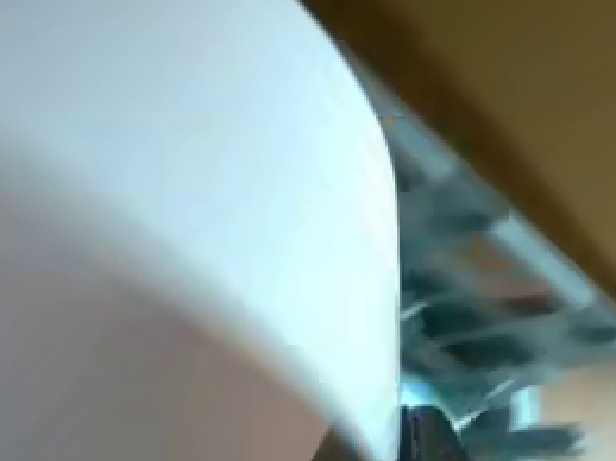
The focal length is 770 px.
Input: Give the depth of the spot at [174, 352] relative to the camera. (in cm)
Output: 14.8
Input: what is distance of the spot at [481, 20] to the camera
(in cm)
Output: 45.2
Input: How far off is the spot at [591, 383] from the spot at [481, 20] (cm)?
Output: 24.7
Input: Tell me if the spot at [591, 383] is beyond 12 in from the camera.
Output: Yes
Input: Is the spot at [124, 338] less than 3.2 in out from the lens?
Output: No
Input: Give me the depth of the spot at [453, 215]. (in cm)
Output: 27.4
